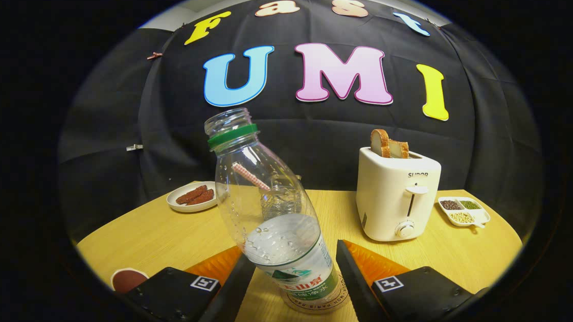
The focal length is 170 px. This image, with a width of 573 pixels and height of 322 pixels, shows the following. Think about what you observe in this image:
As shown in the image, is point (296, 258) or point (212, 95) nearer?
point (296, 258)

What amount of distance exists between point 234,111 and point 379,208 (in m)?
0.246

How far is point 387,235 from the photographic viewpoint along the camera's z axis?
215 millimetres

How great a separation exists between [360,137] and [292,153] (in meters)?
0.246

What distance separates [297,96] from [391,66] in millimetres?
413

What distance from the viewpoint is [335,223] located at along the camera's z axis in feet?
1.035

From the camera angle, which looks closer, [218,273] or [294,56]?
[218,273]

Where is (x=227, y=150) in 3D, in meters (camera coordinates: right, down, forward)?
(-0.033, -0.007, 0.089)

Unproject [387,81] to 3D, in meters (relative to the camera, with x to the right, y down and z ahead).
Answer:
(0.360, -0.354, 0.474)

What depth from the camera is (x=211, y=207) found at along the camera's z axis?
0.403 m

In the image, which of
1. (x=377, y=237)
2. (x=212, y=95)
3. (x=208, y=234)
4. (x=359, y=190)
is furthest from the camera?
(x=212, y=95)

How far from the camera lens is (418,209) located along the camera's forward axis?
0.631ft

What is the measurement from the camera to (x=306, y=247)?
0.087 meters

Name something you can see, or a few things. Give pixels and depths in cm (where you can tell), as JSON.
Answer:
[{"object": "table", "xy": [163, 235]}, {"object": "pink-checked straw", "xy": [250, 176], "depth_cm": 8.6}]

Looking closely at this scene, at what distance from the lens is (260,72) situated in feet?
1.812

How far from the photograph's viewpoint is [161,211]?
37.6 cm

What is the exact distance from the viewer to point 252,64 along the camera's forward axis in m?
0.551

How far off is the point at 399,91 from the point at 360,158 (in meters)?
0.407
